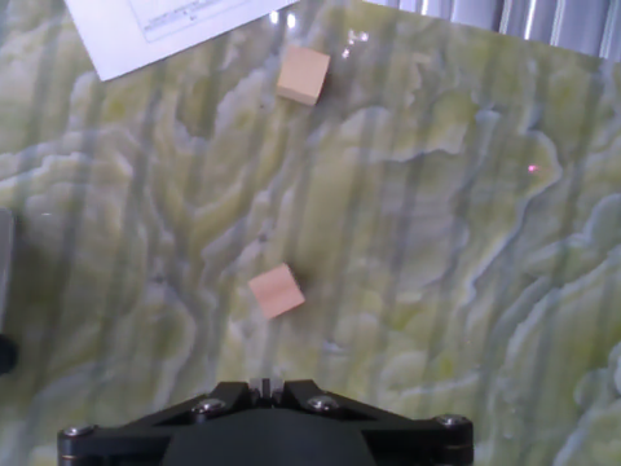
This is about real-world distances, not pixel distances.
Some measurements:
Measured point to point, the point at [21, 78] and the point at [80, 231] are 4.9 inches apart.
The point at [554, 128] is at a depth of 17.5 inches.
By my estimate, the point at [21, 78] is 16.9 inches from the camera.
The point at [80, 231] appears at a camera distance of 17.0 inches.
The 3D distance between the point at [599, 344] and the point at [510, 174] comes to 5.5 inches.
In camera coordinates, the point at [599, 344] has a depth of 17.4 inches.
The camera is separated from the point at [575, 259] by 17.4 inches.
